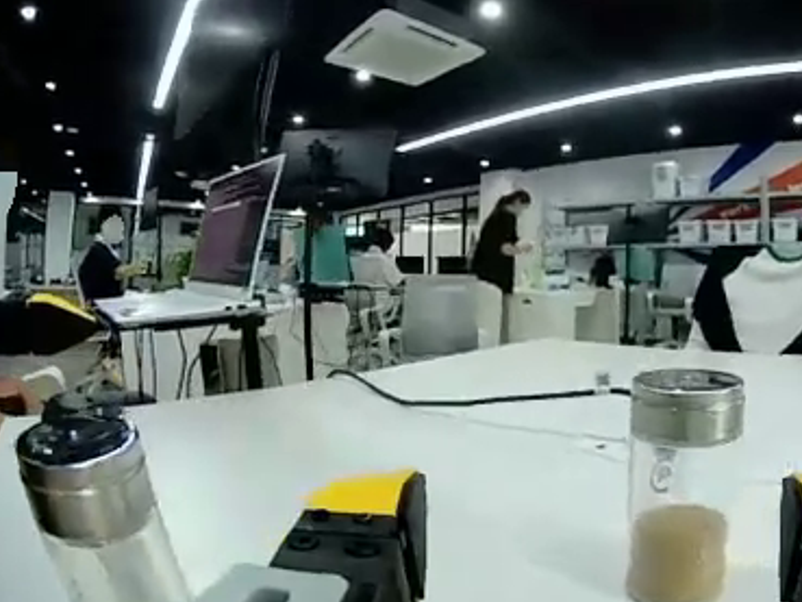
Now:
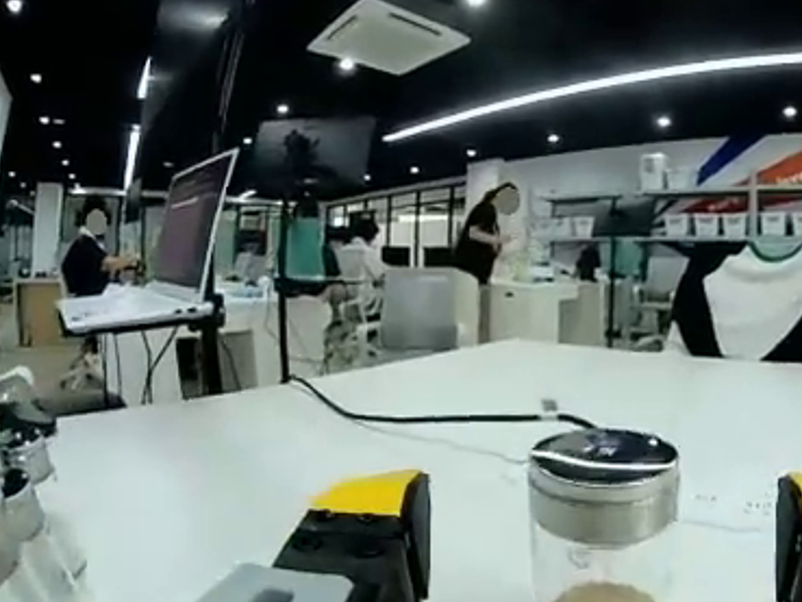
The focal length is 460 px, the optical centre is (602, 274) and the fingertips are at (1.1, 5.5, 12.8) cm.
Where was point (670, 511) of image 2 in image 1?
[737, 425]
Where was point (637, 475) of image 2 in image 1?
[714, 393]
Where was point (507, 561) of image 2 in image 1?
[574, 513]
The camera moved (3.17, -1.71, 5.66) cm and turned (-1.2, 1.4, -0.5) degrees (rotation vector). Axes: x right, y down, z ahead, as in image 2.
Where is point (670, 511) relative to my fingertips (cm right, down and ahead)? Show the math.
Match in image 1: (737, 425)
Lens distortion: too large to triangulate
Depth ≈ 14.1 cm
Right of the camera ≈ 2.3 cm
Down from the camera ≈ 8.1 cm
Offset = (right, down, depth) - fingertips = (2.3, 8.1, 14.1) - (1.1, 5.5, 12.8) = (1.2, 2.6, 1.3) cm
Would closing now pinch that exact spot? no
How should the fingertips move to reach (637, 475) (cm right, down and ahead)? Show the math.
Match in image 1: (714, 393)
Lens distortion: too large to triangulate
Depth ≈ 13.9 cm
Right of the camera ≈ 1.1 cm
Down from the camera ≈ 6.6 cm
Offset = (right, down, depth) - fingertips = (1.1, 6.6, 13.9) - (1.1, 5.5, 12.8) = (0.0, 1.1, 1.1) cm
Would closing now pinch that exact spot? maybe
